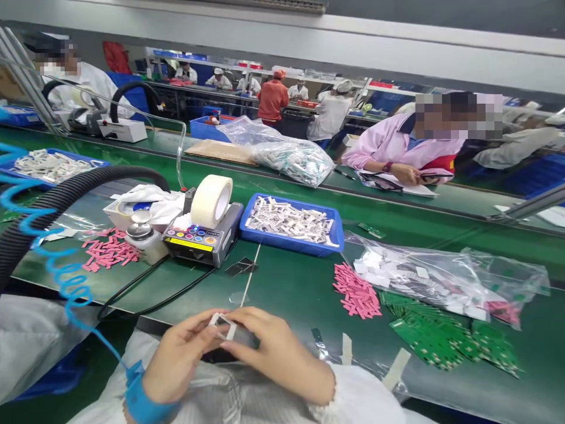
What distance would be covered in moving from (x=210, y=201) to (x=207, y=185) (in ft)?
0.101

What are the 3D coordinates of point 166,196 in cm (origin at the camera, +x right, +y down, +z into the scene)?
(-26.0, -4.6, 36.9)

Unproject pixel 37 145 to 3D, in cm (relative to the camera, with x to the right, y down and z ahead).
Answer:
(-127.2, -46.7, 68.6)

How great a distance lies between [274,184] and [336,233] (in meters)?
0.507

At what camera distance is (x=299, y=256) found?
49.4 centimetres

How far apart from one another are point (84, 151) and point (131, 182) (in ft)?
2.718

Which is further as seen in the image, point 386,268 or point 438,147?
point 438,147

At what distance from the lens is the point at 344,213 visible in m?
1.243

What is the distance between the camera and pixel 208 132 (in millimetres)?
1794

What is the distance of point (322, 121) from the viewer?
299.9 cm

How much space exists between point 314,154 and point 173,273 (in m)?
0.776

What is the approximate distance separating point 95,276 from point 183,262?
172 mm

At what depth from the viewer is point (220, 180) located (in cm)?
27.6

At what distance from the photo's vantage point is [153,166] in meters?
1.090

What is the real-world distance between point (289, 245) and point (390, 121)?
1.072 meters

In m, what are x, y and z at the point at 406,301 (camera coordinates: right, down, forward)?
(0.260, 0.258, 0.475)

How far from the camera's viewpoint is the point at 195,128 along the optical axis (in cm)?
173.3

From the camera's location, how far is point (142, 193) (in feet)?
1.099

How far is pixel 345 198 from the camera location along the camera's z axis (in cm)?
150.2
